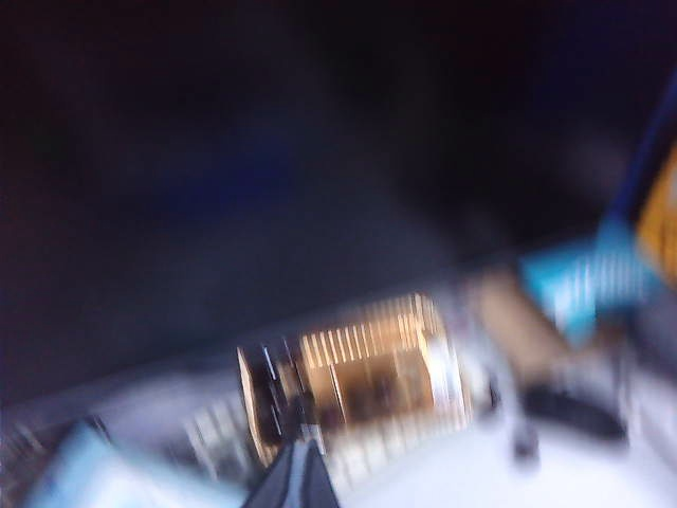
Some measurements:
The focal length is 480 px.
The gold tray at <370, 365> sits 53 centimeters from the camera.
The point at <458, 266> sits 47 centimeters from the camera.
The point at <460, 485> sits 51 centimeters from the camera.
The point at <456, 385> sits 52 centimeters from the camera.
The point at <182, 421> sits 55 centimeters from the camera.
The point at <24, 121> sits 23 centimeters from the camera.
